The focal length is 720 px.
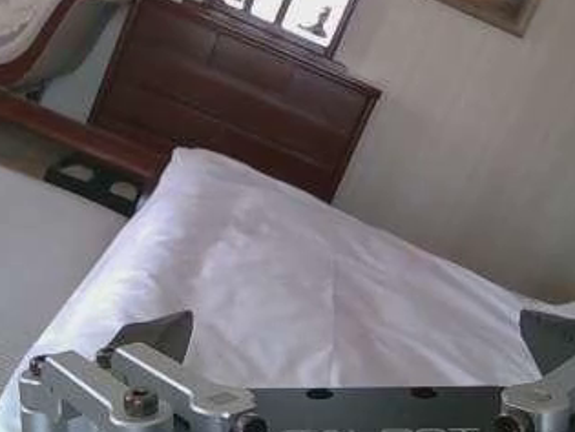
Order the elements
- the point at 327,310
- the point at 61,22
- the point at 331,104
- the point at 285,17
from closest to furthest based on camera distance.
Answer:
the point at 327,310
the point at 61,22
the point at 331,104
the point at 285,17

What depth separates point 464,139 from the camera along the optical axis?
12.094ft

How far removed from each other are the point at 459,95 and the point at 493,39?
333mm

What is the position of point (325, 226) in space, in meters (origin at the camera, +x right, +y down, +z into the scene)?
(0.087, 0.023, 1.604)

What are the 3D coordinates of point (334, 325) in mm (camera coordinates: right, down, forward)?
(72, 162, 1086)

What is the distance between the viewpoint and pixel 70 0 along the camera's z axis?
2790 mm

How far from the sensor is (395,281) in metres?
1.42

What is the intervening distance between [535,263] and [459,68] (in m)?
1.15

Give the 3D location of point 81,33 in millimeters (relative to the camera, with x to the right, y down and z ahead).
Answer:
(-899, -800, 3128)

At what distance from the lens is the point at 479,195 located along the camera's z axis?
3.77m

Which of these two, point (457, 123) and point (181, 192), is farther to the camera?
point (457, 123)

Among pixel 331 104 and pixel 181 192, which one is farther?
pixel 331 104

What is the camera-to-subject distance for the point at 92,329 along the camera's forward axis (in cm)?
87.5

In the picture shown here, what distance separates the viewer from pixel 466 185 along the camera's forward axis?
375.1 cm

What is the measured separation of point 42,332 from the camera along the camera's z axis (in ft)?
3.61

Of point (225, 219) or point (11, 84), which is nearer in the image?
point (225, 219)

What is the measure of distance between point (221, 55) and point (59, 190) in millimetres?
1600

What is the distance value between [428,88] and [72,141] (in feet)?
7.61

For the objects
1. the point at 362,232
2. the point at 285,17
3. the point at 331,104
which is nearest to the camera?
the point at 362,232

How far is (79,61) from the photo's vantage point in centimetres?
338.3

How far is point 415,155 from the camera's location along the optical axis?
3.71 meters

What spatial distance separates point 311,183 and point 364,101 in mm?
442

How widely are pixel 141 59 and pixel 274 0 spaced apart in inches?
30.27
